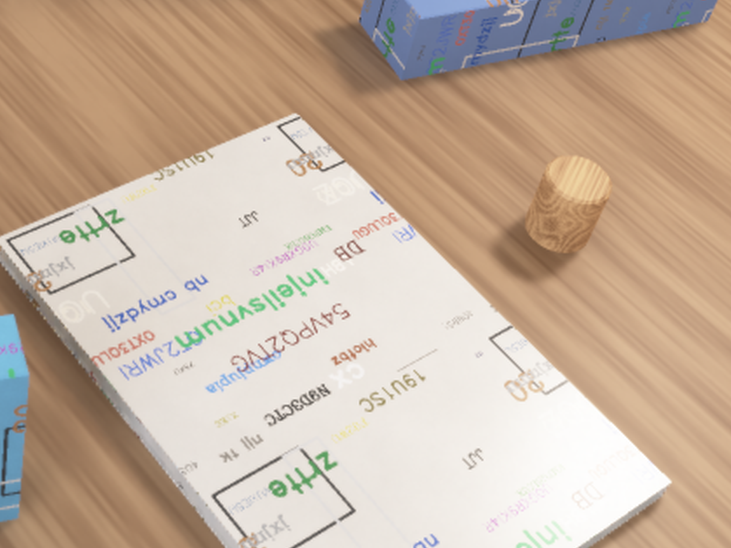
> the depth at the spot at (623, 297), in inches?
I'd estimate 26 in.
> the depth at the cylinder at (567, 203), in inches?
I'd estimate 25 in.
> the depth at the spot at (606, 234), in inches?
I'd estimate 27 in.
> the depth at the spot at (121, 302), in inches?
I'd estimate 23 in.
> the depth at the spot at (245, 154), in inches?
I'd estimate 25 in.
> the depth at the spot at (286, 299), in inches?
I'd estimate 24 in.
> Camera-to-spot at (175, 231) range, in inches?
Roughly 24 in from the viewpoint.
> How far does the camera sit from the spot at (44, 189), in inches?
About 24 in.
